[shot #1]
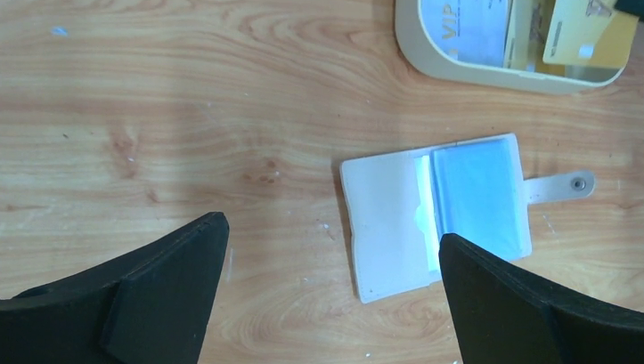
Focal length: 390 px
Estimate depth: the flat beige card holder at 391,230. roughly 284 millimetres
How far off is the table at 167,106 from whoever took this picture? roughly 248 millimetres
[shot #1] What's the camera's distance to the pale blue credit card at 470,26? roughly 296 millimetres
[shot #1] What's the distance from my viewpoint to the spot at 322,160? roughly 275 millimetres
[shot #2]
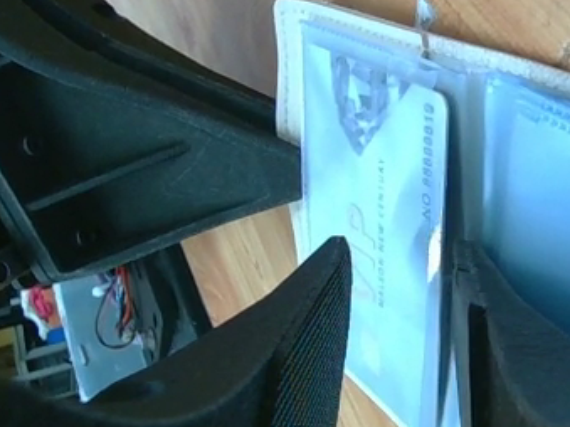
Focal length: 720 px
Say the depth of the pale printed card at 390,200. roughly 162 millimetres
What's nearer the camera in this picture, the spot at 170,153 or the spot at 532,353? the spot at 532,353
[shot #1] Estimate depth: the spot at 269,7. roughly 265 millimetres
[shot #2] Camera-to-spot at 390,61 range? roughly 153 millimetres
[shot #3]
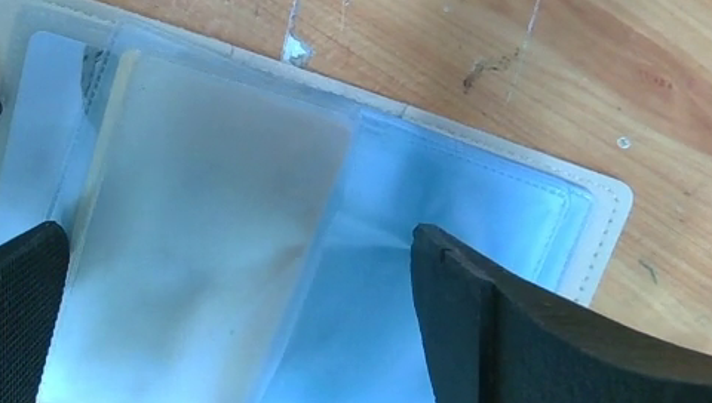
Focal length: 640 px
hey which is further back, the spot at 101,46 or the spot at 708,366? the spot at 101,46
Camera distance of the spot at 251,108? roughly 147 millimetres
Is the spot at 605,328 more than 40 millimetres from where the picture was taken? yes
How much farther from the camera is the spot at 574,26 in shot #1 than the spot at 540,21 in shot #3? 130 millimetres
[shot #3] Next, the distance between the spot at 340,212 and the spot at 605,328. roughly 74 millimetres
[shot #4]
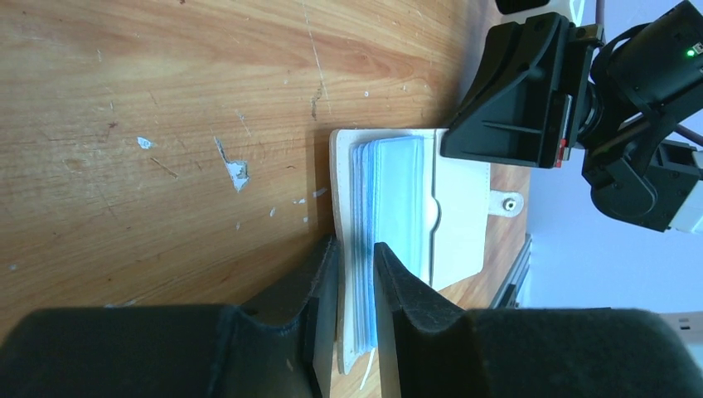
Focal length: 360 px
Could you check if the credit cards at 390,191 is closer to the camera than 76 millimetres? no
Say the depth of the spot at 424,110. roughly 224 millimetres
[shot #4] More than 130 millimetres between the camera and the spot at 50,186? no
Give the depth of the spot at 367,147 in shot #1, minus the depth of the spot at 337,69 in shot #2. 115 millimetres
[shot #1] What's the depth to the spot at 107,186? roughly 238 millimetres
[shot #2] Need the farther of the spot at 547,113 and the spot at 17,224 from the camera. the spot at 17,224
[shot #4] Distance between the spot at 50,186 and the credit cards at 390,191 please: roughly 126 millimetres
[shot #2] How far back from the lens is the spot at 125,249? roughly 216 millimetres
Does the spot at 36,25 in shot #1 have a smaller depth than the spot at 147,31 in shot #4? no
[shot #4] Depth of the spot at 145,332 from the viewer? roughly 33 millimetres
